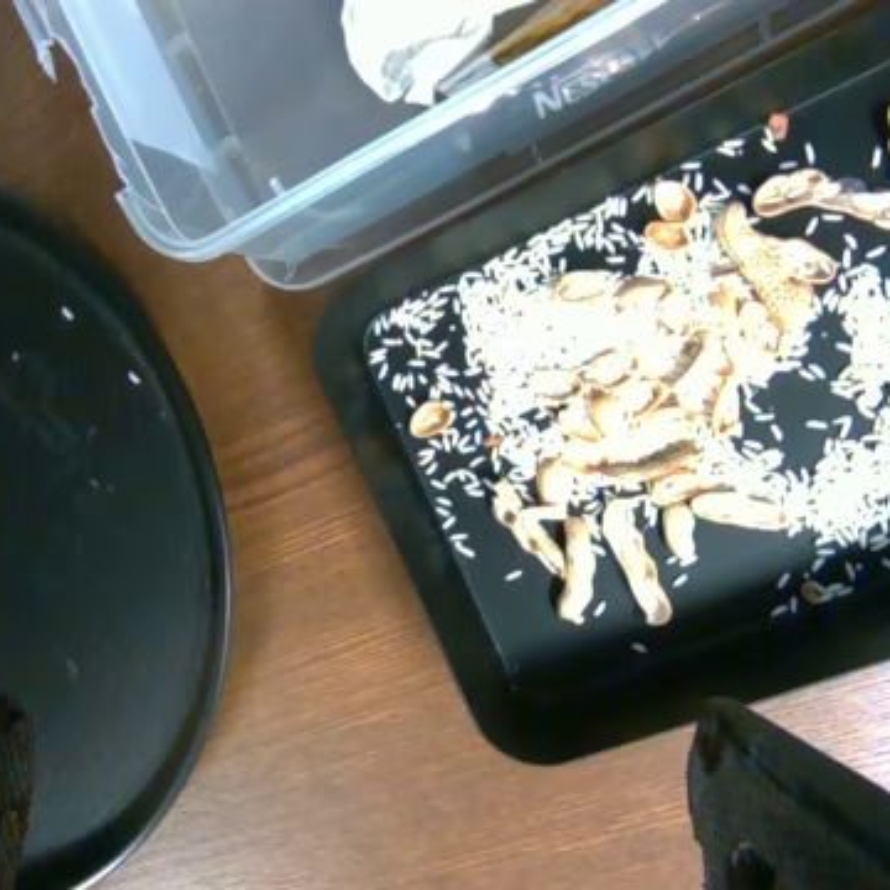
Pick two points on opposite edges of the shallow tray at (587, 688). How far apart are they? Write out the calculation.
Physical size ≈ 19.9 cm
Opposite edges: (649, 128), (888, 655)
Size in pixels = √((888 − 649)² + (655 − 128)²) = 579 px
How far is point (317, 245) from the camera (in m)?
0.308
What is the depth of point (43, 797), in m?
0.381
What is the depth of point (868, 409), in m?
0.279
